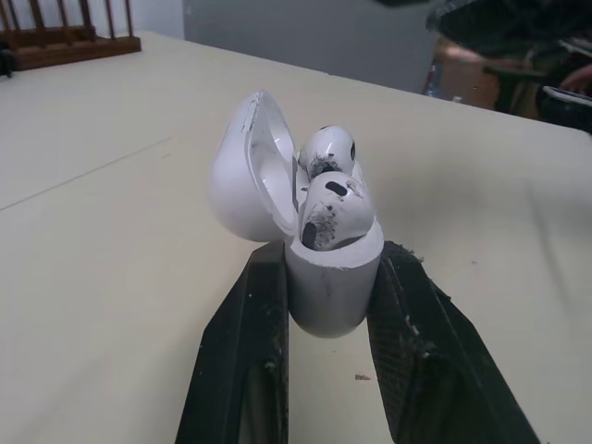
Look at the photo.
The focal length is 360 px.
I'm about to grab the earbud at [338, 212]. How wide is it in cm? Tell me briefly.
1.5 centimetres, roughly.

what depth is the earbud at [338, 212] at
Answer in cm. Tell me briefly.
About 6.9 centimetres.

